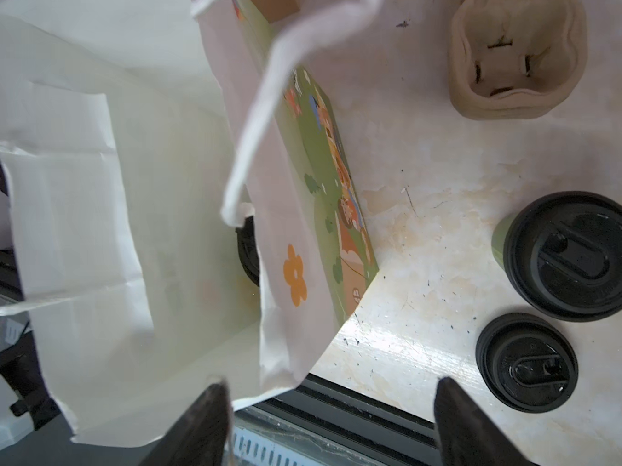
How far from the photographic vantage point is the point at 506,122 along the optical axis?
1.027 feet

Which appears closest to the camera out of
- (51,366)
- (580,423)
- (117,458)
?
(51,366)

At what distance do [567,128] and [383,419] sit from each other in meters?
0.37

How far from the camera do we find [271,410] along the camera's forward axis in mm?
417

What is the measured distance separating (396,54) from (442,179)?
14.7 centimetres

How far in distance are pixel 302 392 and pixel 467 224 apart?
0.28m

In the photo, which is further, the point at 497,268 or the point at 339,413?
the point at 339,413

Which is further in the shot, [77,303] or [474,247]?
[474,247]

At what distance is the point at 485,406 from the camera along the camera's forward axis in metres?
0.34

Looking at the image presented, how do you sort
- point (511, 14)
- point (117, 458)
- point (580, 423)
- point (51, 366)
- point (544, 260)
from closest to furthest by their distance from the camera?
point (51, 366)
point (544, 260)
point (511, 14)
point (580, 423)
point (117, 458)

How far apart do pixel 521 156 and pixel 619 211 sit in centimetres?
12.8

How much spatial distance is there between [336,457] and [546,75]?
45.3 cm

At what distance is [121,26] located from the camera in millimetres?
183

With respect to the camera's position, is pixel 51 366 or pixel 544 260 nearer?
pixel 51 366

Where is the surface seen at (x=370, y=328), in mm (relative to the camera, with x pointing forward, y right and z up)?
(372, 72, -106)

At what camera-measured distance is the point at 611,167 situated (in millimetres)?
286

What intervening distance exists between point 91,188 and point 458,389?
222 mm

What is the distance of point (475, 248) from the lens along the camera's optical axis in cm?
33.1

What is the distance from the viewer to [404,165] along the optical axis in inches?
13.76

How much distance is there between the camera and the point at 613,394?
0.977ft

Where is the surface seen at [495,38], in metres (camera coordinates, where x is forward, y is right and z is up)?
(0.282, 0.182, 0.179)

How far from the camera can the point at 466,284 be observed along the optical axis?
13.20 inches

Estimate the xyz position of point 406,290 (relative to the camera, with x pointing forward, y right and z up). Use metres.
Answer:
(0.356, 0.113, -0.062)
